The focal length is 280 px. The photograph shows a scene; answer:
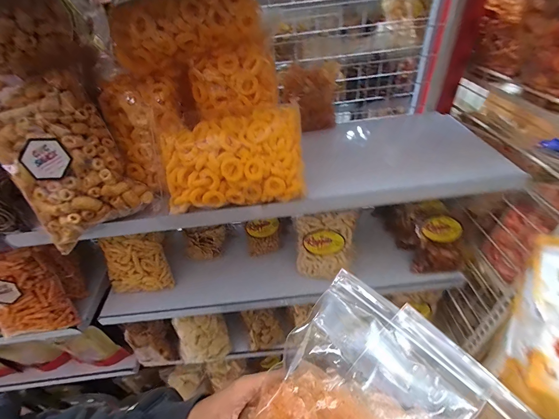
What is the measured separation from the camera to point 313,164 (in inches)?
36.33

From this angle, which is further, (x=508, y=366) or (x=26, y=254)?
(x=26, y=254)

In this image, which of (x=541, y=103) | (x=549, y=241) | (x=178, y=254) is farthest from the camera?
(x=178, y=254)

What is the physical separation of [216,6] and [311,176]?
620 millimetres

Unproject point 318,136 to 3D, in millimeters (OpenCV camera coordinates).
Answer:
(122, -230, 868)

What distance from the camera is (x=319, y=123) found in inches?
25.00

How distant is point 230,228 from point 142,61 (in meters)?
0.486

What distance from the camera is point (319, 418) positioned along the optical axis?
0.235 m

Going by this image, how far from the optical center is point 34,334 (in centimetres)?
64.9

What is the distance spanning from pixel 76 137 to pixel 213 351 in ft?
2.286

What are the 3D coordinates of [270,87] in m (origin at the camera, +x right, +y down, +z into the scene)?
(-0.015, -0.208, 0.467)

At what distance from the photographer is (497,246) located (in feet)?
1.965

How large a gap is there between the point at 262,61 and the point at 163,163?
22.6 centimetres

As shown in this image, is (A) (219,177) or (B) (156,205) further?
(B) (156,205)

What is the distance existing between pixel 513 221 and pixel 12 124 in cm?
86.3

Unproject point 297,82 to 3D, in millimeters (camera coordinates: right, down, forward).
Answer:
(39, -275, 596)

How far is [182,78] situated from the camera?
0.487m

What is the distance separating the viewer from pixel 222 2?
390 mm

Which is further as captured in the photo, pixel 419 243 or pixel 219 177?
pixel 419 243

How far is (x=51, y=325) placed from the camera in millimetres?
638

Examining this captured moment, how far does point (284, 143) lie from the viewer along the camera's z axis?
1.342 ft

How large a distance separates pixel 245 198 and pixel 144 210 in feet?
0.575

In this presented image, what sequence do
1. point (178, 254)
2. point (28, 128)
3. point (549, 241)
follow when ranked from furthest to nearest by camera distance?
point (178, 254), point (549, 241), point (28, 128)
